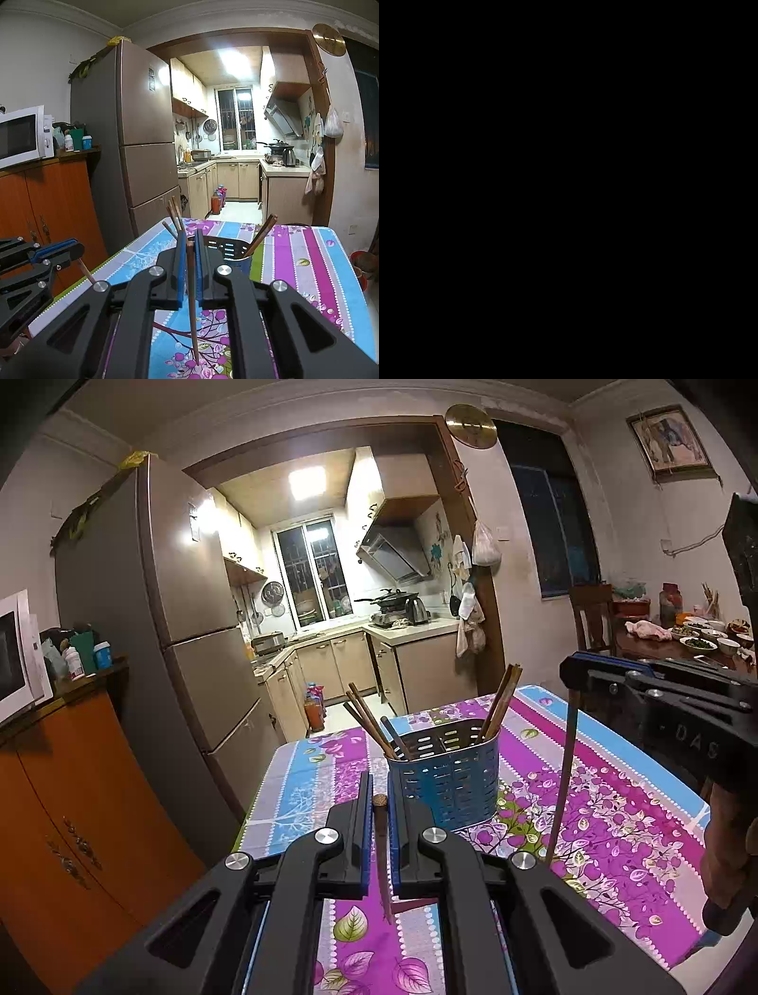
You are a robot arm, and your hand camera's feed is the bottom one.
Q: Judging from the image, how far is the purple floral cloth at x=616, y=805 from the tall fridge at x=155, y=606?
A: 1.14 m
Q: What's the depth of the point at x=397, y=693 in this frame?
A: 2.08 m
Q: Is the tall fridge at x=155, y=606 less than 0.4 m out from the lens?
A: Nope
